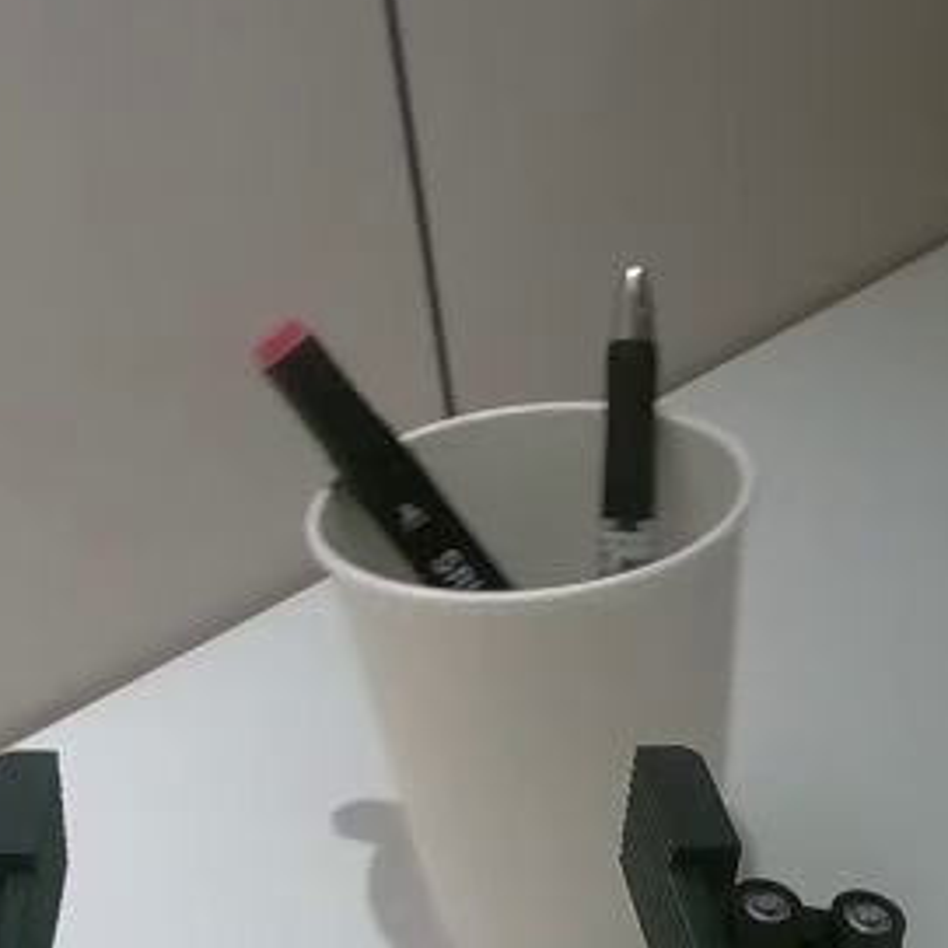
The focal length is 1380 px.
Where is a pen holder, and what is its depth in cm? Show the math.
Location: (515, 697)
Endpoints: (369, 691), (724, 722)
Span in pixels = √((724 - 369)² + (722 - 691)²) = 356 px
Real span ≈ 7.0 cm
Distance = focal length · real span / span in pixels = 1380 · 7.0 / 356 = 27.1 cm
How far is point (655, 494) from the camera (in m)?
0.297
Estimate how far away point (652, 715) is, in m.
0.258
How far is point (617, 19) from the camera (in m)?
0.530
